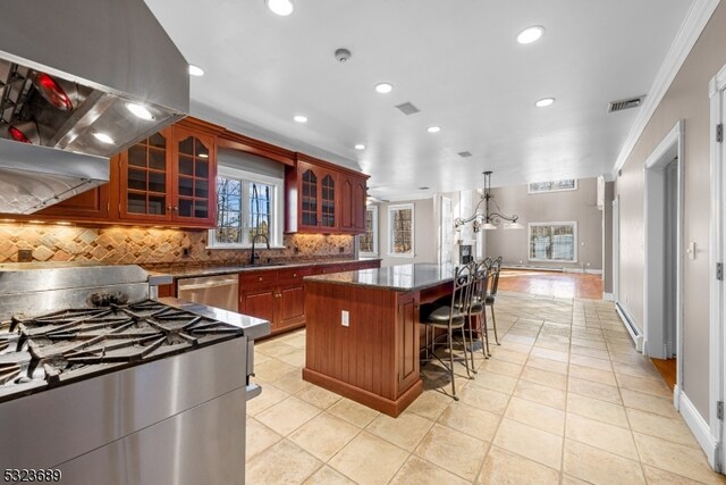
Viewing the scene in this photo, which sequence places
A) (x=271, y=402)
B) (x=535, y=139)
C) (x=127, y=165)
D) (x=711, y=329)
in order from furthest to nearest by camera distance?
(x=535, y=139)
(x=127, y=165)
(x=271, y=402)
(x=711, y=329)

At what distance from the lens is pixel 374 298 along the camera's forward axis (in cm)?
228

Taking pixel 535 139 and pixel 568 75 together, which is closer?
pixel 568 75

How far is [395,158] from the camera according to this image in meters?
5.36

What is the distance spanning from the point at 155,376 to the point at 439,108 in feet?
11.1

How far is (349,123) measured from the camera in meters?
3.75

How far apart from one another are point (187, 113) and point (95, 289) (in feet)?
3.48

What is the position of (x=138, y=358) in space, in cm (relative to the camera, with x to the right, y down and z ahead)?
(-58, 30, 79)

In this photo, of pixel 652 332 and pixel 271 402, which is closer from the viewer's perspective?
pixel 271 402

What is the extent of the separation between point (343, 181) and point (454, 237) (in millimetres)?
6120

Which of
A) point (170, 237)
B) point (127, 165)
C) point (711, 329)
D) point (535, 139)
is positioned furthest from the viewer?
point (535, 139)

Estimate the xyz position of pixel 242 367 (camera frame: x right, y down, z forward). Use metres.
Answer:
(-0.41, 0.42, 1.03)

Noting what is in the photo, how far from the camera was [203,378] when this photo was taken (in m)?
0.92

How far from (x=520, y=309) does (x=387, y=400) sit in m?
4.13

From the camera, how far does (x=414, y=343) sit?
245 centimetres

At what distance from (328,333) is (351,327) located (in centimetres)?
25

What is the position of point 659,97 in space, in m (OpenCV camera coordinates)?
(2.68, -1.31, 2.77)

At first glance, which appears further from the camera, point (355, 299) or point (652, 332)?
point (652, 332)

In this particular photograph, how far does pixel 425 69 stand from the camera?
2568mm

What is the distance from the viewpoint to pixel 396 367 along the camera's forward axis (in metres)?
2.19

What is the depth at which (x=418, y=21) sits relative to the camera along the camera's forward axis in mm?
1993

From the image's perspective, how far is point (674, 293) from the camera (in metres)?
3.20

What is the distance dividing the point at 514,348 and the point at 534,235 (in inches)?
455
